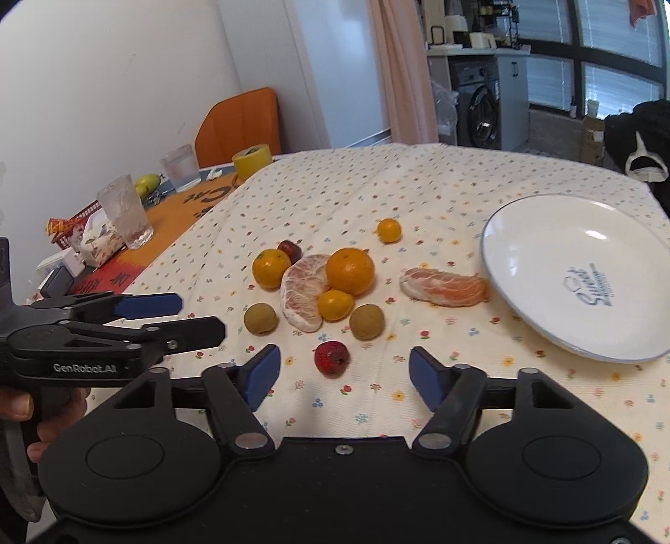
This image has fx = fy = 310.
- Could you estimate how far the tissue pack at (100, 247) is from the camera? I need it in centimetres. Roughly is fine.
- About 46 centimetres.
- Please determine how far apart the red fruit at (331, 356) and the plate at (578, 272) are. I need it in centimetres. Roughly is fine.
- Roughly 23 centimetres in a straight line.
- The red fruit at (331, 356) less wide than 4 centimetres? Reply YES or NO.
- YES
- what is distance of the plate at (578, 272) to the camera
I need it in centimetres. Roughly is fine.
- Around 23 centimetres.
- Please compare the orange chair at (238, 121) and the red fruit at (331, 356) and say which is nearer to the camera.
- I'd say the red fruit.
